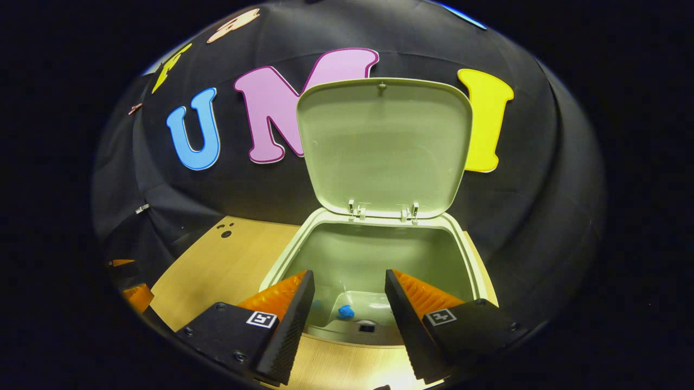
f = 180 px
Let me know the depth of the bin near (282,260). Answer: 165 millimetres
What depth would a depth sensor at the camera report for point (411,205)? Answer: 232 millimetres
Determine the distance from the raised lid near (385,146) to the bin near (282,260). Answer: 181 millimetres
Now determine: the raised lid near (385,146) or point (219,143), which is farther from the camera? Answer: Point (219,143)
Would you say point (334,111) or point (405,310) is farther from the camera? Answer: Point (334,111)
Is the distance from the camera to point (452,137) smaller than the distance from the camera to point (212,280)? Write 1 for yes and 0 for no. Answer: 1
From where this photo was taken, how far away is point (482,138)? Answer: 280 millimetres
